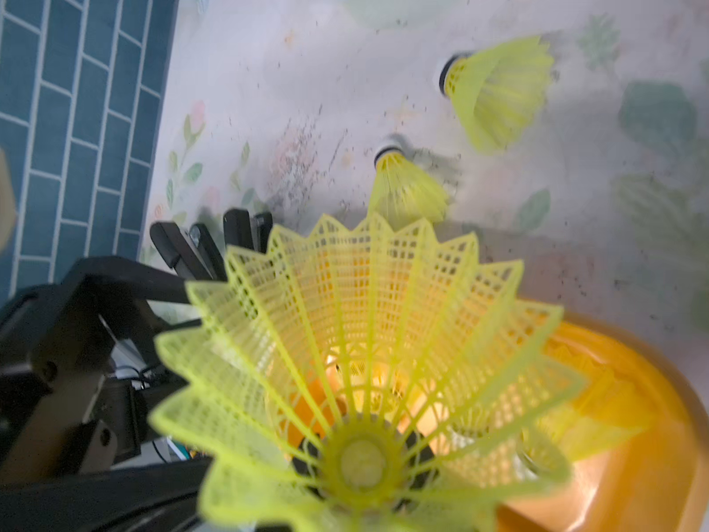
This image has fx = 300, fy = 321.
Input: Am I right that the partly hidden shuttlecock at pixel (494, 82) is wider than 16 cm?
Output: No.
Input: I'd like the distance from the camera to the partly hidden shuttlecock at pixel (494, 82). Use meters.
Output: Approximately 0.210 m.
